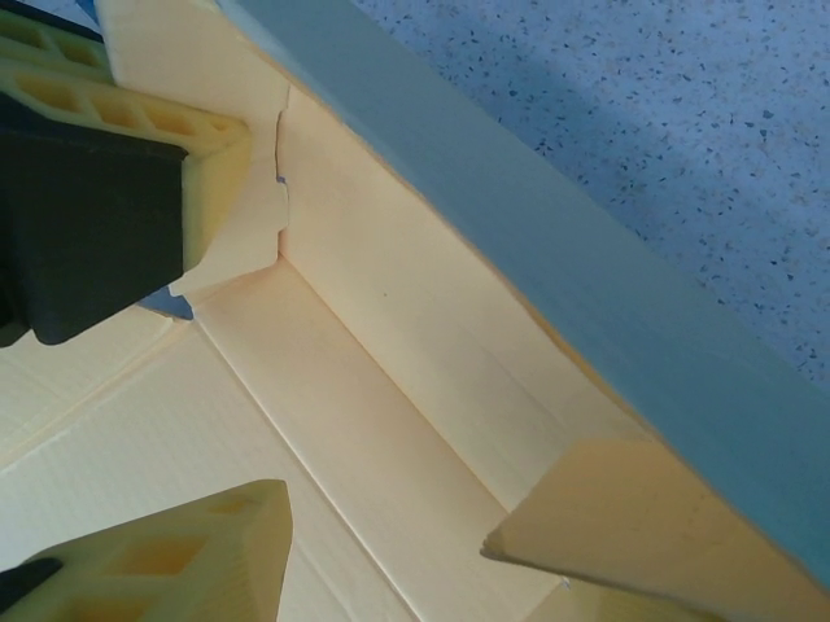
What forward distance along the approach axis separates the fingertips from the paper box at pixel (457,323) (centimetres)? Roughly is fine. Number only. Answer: 5
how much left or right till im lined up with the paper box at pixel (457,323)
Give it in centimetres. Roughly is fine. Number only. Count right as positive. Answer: +1
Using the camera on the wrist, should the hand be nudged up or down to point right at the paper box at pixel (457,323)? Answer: up
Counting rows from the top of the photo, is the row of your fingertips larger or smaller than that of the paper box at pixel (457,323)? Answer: larger
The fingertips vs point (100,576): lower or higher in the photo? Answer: higher
